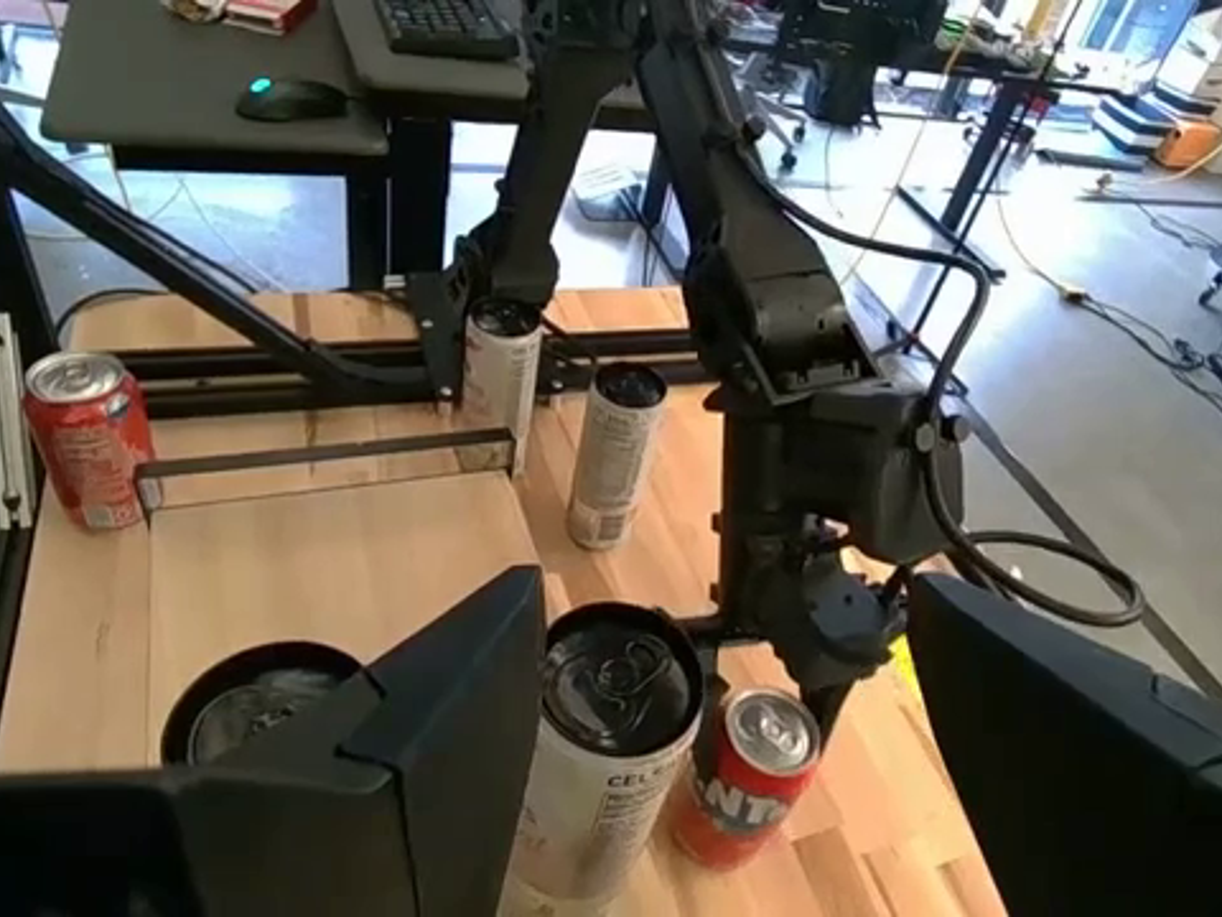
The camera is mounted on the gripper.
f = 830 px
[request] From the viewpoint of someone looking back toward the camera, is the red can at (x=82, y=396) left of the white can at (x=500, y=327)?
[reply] No.
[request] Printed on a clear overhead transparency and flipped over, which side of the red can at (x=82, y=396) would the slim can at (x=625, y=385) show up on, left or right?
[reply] Left.
